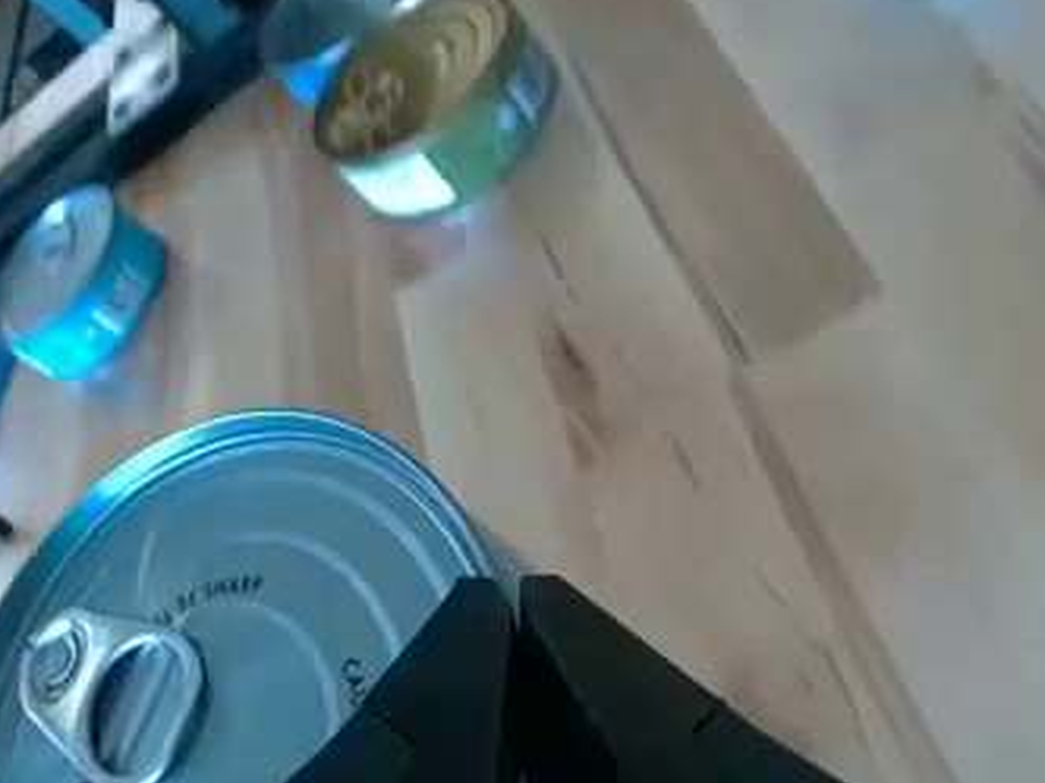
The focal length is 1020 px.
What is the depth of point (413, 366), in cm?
33.4
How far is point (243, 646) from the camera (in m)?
0.13
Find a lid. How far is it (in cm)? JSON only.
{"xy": [55, 256], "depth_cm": 46.5}
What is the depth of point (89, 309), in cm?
43.9
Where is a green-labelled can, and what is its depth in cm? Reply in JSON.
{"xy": [439, 92], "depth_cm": 34.3}
